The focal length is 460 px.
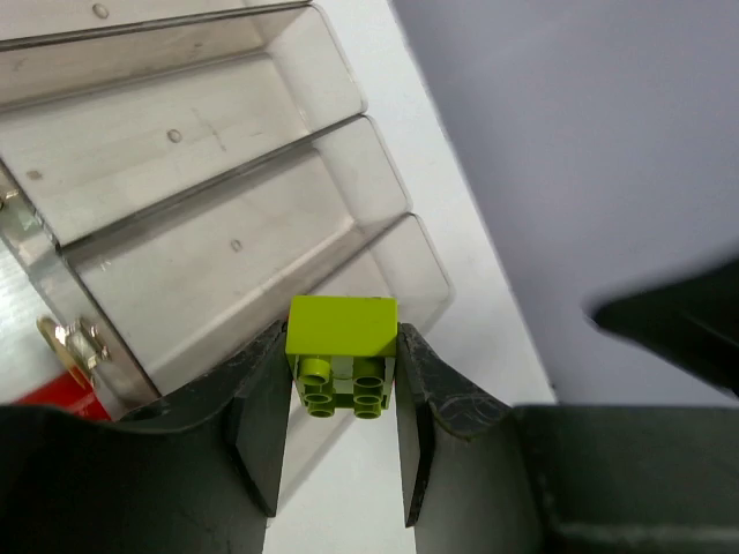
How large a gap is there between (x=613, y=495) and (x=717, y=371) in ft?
0.736

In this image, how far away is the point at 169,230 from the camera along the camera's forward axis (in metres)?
0.272

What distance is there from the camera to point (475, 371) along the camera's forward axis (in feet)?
1.550

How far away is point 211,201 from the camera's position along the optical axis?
0.967 feet

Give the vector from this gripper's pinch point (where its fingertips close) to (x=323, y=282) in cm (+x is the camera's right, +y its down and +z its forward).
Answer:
(-2.2, -1.6, 18.7)

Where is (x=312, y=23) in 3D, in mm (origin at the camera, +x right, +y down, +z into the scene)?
(-34, -183, 319)

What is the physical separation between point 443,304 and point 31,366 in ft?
0.862

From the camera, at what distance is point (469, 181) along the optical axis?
57.3cm

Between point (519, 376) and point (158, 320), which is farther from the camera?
point (519, 376)

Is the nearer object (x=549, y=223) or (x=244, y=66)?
(x=244, y=66)

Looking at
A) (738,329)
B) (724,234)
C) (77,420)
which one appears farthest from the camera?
(724,234)

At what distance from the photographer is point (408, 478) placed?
0.098 metres

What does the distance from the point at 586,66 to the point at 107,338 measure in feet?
1.585

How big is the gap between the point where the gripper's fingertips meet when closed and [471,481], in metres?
0.099

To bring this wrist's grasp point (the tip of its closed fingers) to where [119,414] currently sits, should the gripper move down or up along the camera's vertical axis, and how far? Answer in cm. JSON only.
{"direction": "down", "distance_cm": 4.9}

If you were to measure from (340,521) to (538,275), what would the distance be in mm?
398

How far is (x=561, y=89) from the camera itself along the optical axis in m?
0.469

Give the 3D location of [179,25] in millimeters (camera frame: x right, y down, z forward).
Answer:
(-96, -135, 238)

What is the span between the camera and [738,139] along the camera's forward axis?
40.8 cm

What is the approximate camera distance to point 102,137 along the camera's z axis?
0.831ft

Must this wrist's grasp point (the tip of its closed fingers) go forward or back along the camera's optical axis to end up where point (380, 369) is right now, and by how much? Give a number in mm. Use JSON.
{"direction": "back", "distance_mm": 18}

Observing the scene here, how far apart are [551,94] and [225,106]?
347 mm

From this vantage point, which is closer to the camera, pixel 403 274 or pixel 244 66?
pixel 244 66

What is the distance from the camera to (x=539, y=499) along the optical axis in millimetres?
35

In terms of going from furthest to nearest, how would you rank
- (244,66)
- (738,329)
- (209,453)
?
(244,66)
(738,329)
(209,453)

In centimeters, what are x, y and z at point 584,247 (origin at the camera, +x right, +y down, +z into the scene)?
(26.4, -4.0, 53.2)

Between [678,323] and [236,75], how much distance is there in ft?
1.012
